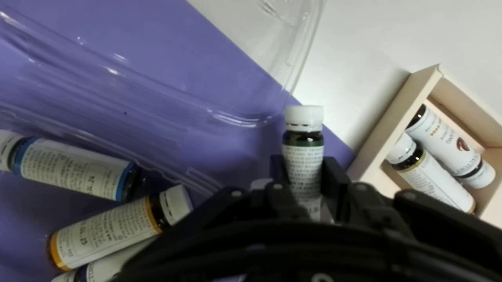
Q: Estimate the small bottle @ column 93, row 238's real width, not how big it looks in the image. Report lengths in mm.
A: 23 mm.
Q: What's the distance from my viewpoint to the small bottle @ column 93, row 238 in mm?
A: 158 mm.
